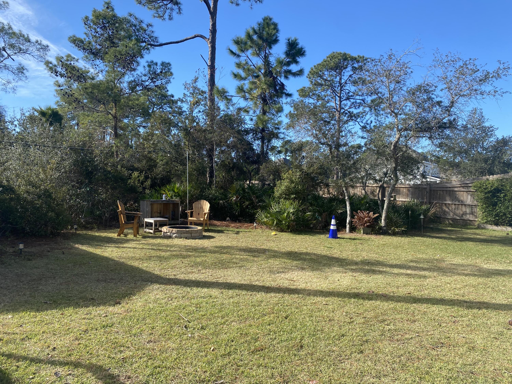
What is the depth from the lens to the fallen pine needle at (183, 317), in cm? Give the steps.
Edges: (176, 312), (189, 322)
Actual span across the line of sight ≈ 16.8 cm
Apparent span = √((189 - 176)² + (322 - 312)²) = 16 px
Focal length ≈ 380 px
Depth = focal length × actual span / apparent span = 380 × 16.8 / 16 = 399.0 cm
